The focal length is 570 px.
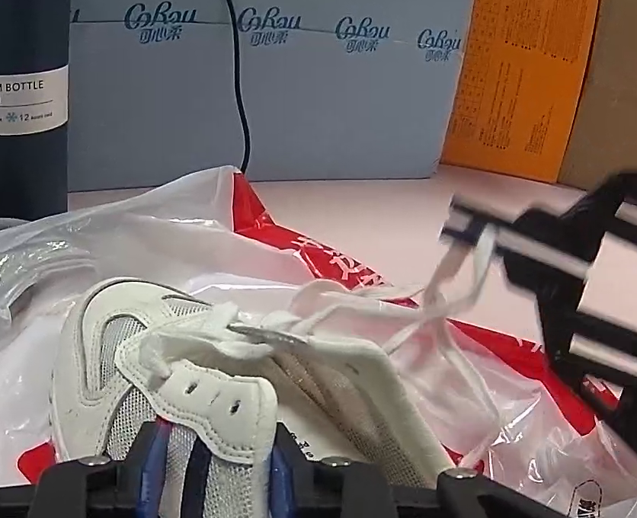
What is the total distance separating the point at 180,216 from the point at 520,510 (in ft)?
0.977

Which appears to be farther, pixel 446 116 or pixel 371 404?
pixel 446 116

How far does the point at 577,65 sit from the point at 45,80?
1.960 ft

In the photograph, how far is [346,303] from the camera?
0.326m

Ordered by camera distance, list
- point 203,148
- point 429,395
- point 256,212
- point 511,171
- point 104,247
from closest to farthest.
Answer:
1. point 429,395
2. point 104,247
3. point 256,212
4. point 203,148
5. point 511,171

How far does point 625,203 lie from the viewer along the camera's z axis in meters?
0.203

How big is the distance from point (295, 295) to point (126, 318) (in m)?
0.149

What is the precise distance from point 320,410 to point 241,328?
38mm

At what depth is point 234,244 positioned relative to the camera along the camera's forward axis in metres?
0.351

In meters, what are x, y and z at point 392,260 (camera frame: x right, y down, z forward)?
(0.055, 0.000, 0.427)

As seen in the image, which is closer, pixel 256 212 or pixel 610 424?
pixel 610 424

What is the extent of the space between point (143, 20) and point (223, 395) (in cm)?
33.9

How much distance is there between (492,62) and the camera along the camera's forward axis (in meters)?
0.617

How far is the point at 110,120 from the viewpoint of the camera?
0.418 metres

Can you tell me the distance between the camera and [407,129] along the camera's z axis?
558 millimetres

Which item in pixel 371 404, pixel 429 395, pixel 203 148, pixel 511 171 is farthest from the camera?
pixel 511 171

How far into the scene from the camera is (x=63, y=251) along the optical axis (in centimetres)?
28.8

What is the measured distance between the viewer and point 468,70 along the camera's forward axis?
0.619 m

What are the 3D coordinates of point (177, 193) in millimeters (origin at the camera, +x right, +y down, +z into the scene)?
(-87, -42, 346)

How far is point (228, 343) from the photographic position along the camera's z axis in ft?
0.595

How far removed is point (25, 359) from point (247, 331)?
0.133 metres

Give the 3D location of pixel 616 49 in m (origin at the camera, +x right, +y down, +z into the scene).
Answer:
(0.388, -0.265, 0.619)

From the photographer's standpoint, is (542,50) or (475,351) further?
(542,50)
